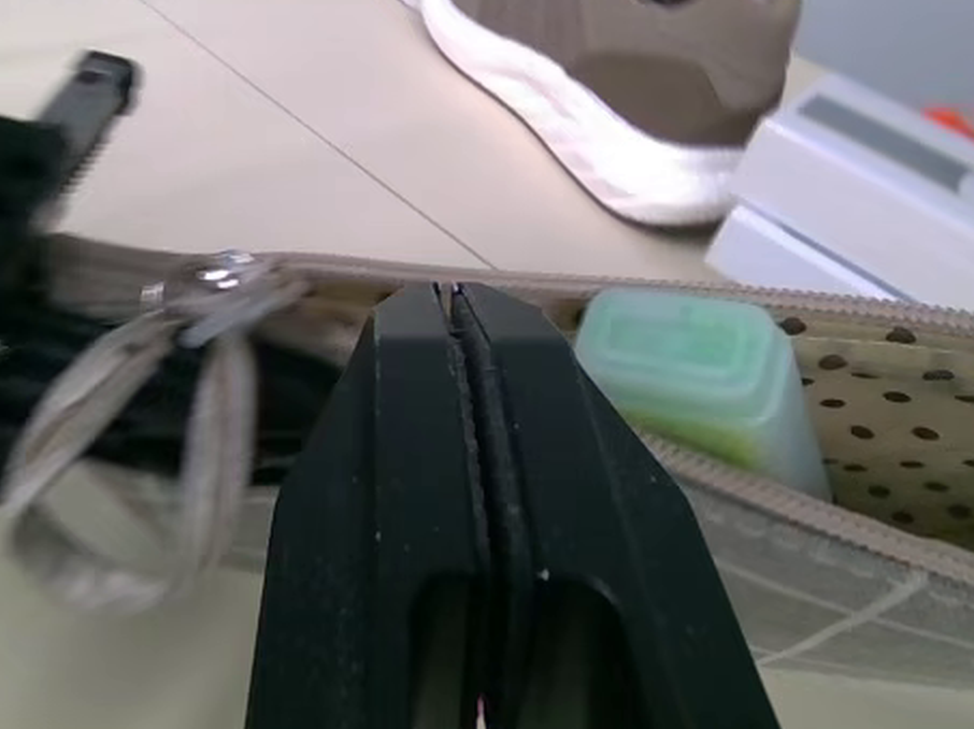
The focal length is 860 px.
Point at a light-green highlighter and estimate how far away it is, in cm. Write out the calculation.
Location: (693, 370)
Edges: (690, 448), (745, 304)
Span in the image = sqrt((745 - 690)**2 + (448 - 304)**2) = 154 px
Physical span ~ 2.0 cm
Distance = focal length * physical span / span in the image = 860 * 2.0 / 154 = 11.2 cm
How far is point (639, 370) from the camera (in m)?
0.11
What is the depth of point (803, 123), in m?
0.31
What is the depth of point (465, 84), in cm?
46.5
